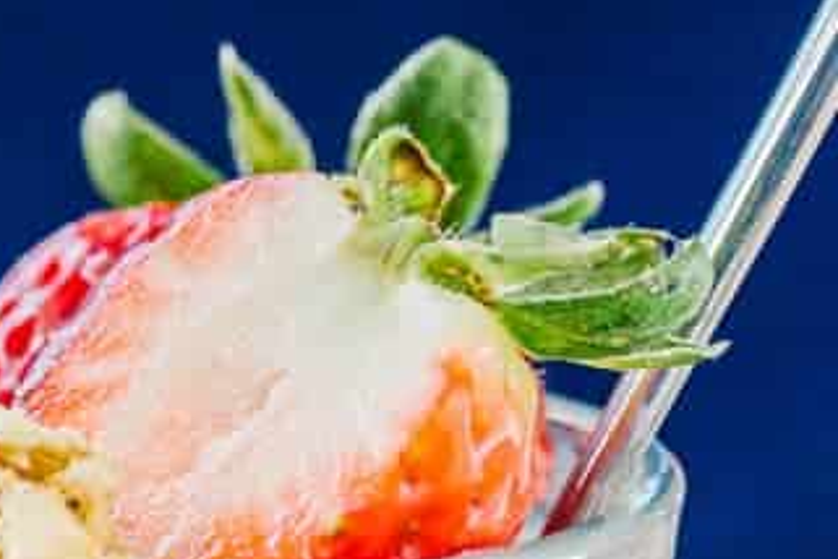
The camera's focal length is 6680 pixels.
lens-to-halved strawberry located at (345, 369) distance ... 39.1 cm.
